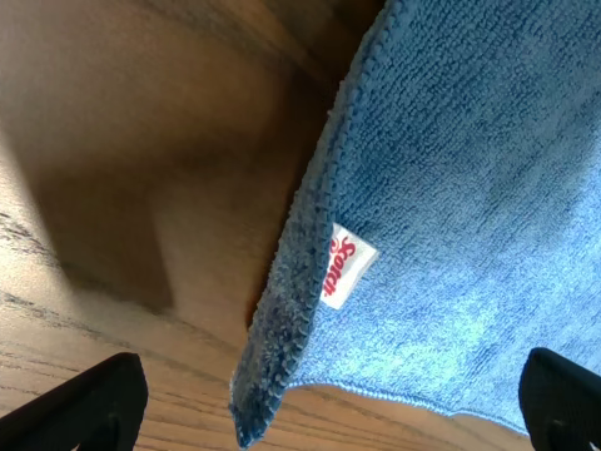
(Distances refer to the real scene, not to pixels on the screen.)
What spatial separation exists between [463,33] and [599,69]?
0.169 feet

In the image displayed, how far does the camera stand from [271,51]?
8.8 centimetres

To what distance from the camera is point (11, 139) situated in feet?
0.27

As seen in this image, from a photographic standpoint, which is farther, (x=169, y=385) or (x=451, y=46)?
(x=169, y=385)

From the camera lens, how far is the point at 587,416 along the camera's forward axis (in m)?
0.07

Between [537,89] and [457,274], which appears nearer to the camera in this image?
[537,89]

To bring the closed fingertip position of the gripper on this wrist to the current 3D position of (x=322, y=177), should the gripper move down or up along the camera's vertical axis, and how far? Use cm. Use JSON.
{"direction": "up", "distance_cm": 4.4}

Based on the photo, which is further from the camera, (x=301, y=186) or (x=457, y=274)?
(x=457, y=274)

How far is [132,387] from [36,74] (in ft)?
0.22

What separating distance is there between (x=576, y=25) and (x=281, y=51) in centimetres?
8.2

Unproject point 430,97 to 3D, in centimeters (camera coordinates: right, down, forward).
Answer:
(3.2, -3.2, 10.0)

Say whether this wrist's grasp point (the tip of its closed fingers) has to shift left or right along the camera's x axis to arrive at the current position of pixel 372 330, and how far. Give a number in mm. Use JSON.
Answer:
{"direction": "right", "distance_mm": 19}

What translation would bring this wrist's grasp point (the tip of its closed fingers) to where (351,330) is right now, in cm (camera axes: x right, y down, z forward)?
(1.2, 0.0, 3.6)

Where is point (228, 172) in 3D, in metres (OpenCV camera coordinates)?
(-0.017, -0.013, 0.098)

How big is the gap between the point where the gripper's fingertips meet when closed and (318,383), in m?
0.05

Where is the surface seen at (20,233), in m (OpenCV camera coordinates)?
(-0.060, 0.002, 0.090)

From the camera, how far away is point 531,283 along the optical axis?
5.97 inches

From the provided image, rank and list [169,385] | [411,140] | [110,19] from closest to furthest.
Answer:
[110,19]
[411,140]
[169,385]

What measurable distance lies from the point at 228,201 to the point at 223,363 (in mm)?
55

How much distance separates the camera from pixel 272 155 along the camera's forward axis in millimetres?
99

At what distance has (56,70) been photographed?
0.257 ft

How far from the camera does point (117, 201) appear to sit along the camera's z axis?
93 mm

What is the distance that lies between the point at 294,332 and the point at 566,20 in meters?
0.11

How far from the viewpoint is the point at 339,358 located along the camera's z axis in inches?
5.36

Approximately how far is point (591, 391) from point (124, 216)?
0.10 metres

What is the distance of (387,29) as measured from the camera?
0.09m

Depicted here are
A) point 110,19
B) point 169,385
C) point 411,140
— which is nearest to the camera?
point 110,19
